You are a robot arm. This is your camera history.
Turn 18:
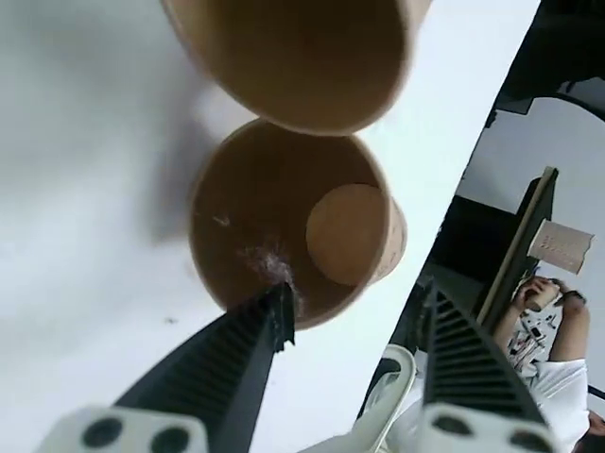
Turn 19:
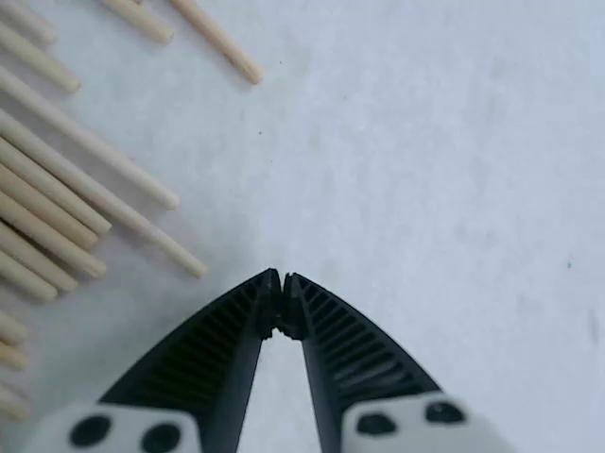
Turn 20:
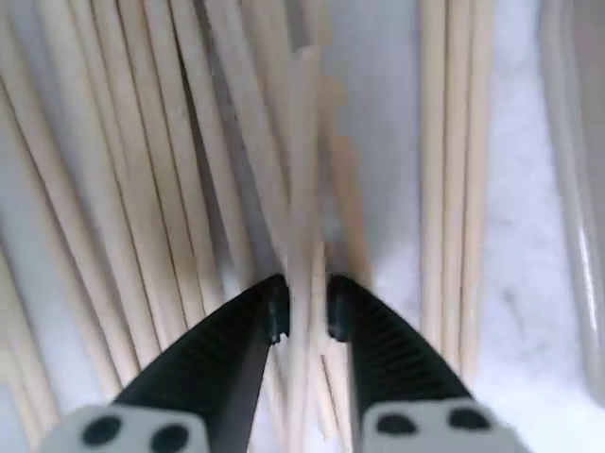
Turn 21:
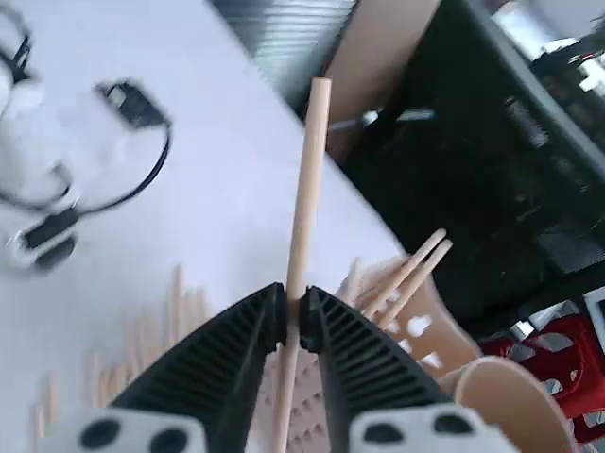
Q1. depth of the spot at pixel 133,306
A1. about 32.9 cm

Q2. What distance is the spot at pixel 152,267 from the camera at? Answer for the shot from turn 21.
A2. about 35.3 cm

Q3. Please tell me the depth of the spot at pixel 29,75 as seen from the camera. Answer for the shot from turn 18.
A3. about 10.8 cm

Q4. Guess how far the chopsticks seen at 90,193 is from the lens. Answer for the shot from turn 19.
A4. about 13.0 cm

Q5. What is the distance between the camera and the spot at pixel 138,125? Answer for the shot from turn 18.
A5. about 13.8 cm

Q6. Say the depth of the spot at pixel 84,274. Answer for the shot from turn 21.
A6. about 32.4 cm

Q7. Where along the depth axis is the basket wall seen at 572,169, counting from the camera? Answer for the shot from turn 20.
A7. about 13.0 cm

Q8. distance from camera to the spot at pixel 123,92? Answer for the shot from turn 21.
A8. about 43.6 cm

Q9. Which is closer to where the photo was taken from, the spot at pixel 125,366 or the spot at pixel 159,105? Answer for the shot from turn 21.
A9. the spot at pixel 125,366

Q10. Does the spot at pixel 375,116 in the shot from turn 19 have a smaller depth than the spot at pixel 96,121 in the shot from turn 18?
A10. no

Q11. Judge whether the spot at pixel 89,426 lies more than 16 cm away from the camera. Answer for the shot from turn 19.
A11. no

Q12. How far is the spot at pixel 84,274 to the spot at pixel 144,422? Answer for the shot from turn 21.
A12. about 28.7 cm

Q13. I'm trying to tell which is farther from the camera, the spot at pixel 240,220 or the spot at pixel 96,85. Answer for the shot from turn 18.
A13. the spot at pixel 240,220

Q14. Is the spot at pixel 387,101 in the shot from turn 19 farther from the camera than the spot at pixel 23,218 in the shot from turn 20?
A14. yes

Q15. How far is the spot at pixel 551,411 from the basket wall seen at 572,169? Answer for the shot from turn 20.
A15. about 9.7 cm

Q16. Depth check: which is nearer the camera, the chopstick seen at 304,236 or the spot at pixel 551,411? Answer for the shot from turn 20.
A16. the chopstick seen at 304,236

